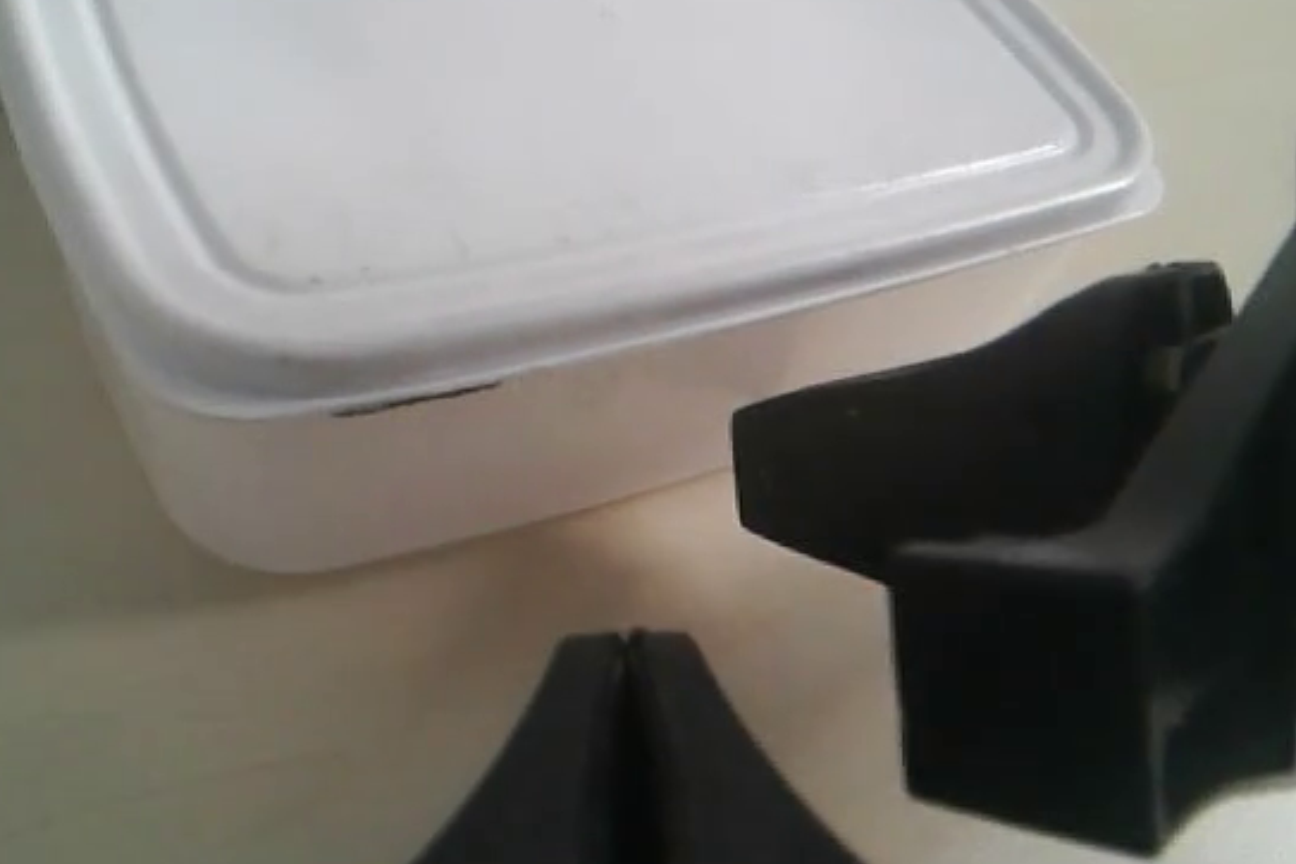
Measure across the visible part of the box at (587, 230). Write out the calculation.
Actual size ~ 16.5 cm
Opposite edges: (53, 230), (1094, 230)
Apparent size = 1094 - 53 = 1041 px
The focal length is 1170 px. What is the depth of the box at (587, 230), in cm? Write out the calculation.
Depth = focal length * actual size / apparent size = 1170 * 16.5 / 1041 = 18.5 cm
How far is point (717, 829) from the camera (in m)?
0.080
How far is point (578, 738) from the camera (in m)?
0.093
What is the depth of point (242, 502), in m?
0.169
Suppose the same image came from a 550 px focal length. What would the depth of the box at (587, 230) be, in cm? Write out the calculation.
Depth = focal length * actual size / apparent size = 550 * 16.5 / 1041 = 8.7 cm
